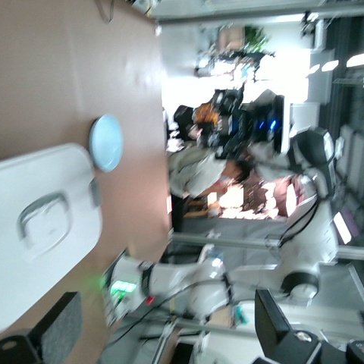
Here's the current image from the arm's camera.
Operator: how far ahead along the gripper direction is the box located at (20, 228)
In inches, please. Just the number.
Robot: 11
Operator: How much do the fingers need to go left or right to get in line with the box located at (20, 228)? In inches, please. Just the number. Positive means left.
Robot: 10
